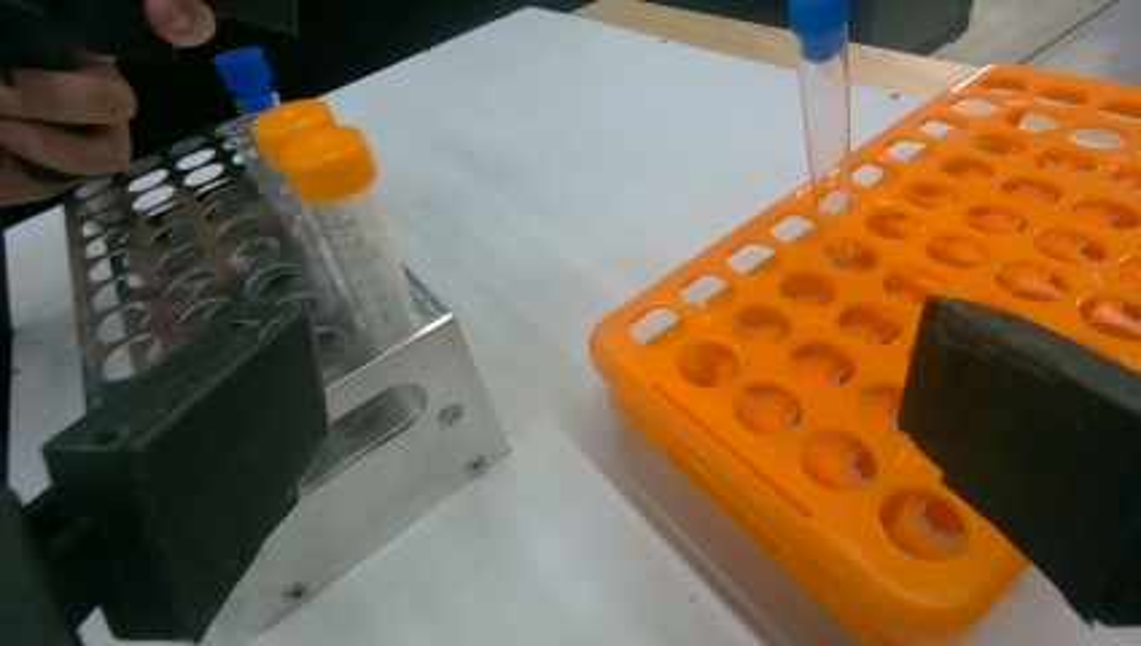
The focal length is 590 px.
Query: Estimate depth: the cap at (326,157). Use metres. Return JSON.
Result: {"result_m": 0.137}
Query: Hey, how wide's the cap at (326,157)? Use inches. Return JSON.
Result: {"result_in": 0.8}
